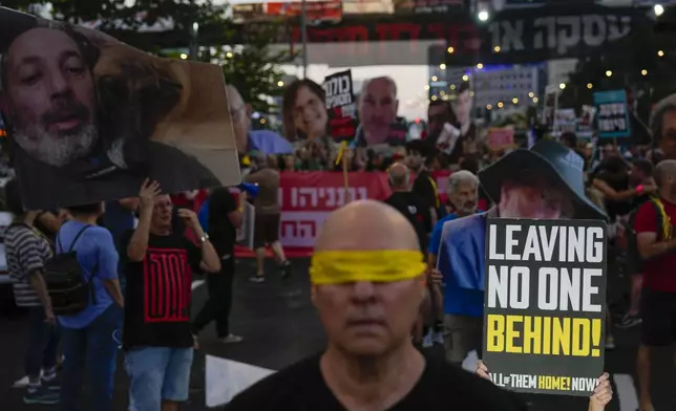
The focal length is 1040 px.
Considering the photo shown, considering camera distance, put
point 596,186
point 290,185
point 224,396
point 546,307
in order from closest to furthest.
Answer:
point 546,307 → point 224,396 → point 596,186 → point 290,185

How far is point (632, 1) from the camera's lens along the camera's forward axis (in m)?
26.4

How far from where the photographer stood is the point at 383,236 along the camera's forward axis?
2.30 meters

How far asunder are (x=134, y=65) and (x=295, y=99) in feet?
45.0

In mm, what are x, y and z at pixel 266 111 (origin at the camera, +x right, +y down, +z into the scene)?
(-3135, -4096, 45125)

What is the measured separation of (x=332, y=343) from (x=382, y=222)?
0.29 m

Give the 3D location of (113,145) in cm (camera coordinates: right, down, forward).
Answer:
(-117, -31, 540)

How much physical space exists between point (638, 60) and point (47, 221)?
3852 cm

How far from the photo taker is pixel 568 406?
317 inches

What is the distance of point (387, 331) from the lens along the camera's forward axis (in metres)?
2.23

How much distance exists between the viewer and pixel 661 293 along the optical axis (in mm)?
7484

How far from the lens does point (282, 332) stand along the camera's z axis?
11.2 meters

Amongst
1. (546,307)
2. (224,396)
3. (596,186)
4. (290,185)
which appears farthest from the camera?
(290,185)

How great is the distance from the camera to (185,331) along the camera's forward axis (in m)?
6.32

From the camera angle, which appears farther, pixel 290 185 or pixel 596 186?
pixel 290 185

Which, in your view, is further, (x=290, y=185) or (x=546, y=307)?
(x=290, y=185)

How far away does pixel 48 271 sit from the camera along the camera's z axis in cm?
657

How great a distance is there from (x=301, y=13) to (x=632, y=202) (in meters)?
28.2

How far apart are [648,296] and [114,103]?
13.8 ft

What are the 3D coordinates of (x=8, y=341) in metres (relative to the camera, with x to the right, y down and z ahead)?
(-3.49, 1.44, 10.97)

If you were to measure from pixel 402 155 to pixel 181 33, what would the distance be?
1317 cm

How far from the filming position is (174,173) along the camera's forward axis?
5.46 m

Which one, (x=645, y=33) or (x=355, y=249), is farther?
(x=645, y=33)
